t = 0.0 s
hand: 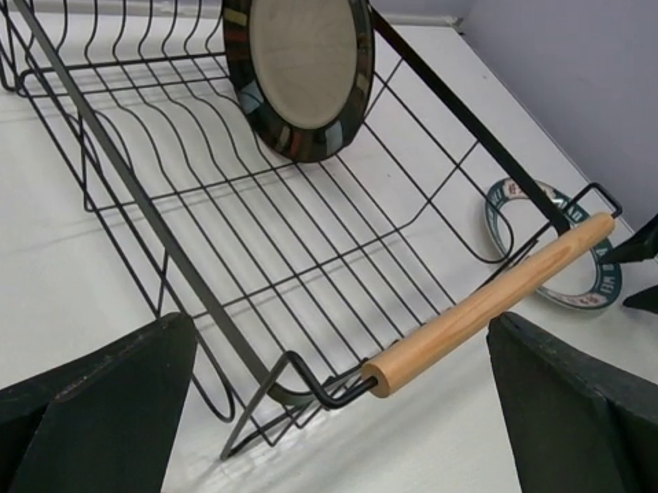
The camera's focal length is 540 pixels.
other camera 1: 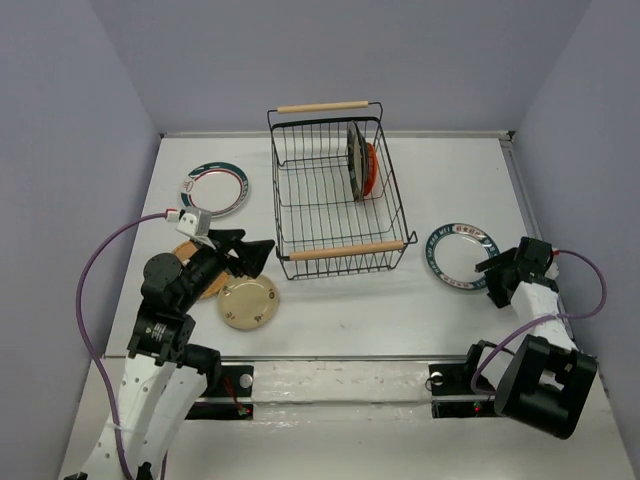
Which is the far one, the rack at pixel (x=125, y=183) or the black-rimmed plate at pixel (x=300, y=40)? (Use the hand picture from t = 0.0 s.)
The black-rimmed plate
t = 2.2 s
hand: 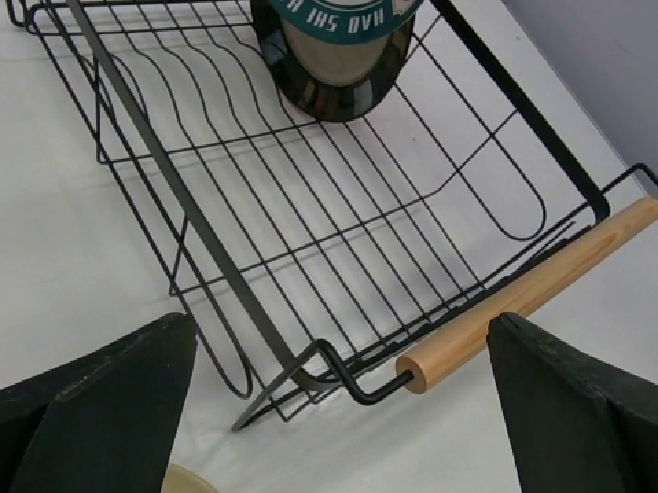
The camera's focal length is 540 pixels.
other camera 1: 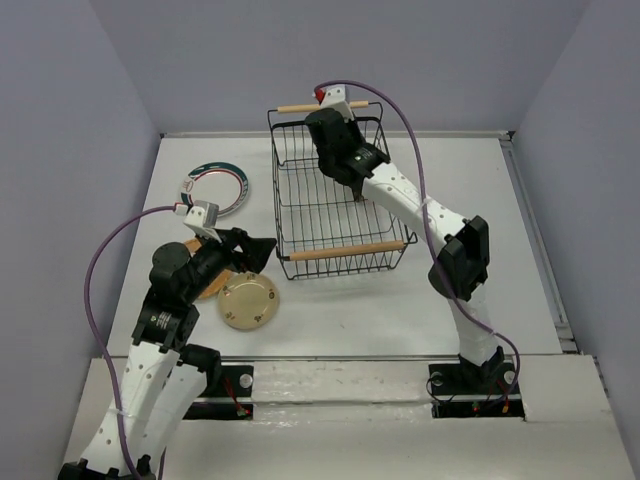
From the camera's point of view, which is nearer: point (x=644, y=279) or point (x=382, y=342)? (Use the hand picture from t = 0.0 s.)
Point (x=382, y=342)
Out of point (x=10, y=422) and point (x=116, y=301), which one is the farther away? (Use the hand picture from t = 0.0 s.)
Point (x=116, y=301)
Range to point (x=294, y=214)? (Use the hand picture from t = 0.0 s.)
Approximately 54.1 centimeters
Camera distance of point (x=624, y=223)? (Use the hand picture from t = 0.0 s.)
Approximately 79.3 centimeters
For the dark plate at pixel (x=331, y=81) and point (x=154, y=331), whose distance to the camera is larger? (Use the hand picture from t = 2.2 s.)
The dark plate at pixel (x=331, y=81)
